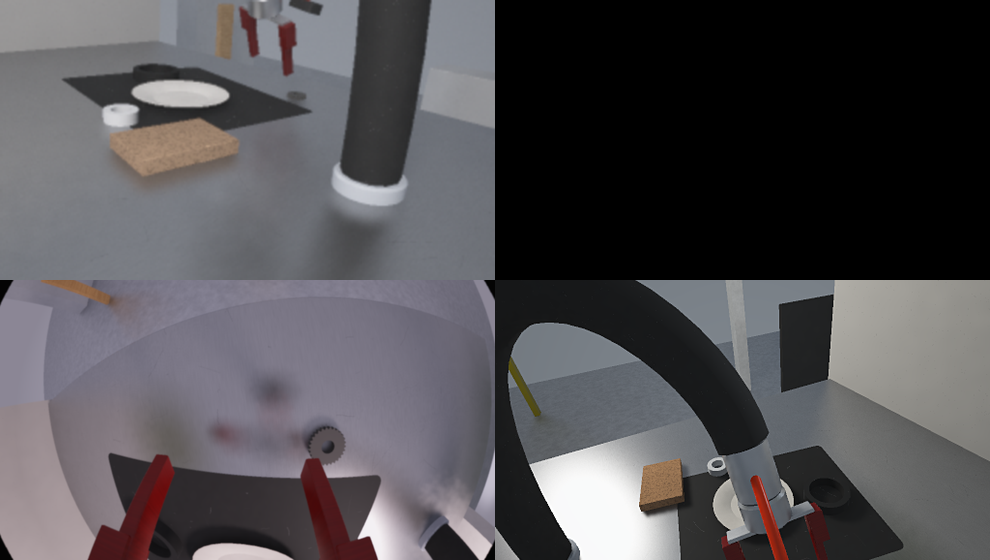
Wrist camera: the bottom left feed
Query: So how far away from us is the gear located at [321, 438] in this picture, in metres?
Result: about 0.156 metres
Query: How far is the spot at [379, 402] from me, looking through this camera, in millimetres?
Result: about 146 millimetres
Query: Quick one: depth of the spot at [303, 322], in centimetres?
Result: about 14.7 centimetres
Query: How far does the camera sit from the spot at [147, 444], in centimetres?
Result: about 19.8 centimetres
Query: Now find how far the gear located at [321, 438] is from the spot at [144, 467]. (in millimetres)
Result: about 228 millimetres
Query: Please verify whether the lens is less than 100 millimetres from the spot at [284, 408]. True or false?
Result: false
